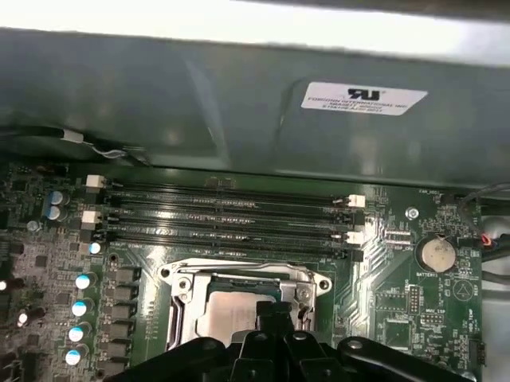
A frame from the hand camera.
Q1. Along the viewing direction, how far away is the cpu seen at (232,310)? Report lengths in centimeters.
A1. 17.7 cm

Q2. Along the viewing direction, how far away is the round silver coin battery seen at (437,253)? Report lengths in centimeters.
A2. 18.4 cm

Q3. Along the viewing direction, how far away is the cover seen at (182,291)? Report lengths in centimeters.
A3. 18.1 cm

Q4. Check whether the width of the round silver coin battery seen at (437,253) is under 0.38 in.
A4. No

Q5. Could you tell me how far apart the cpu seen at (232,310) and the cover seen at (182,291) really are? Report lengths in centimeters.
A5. 3.0 cm

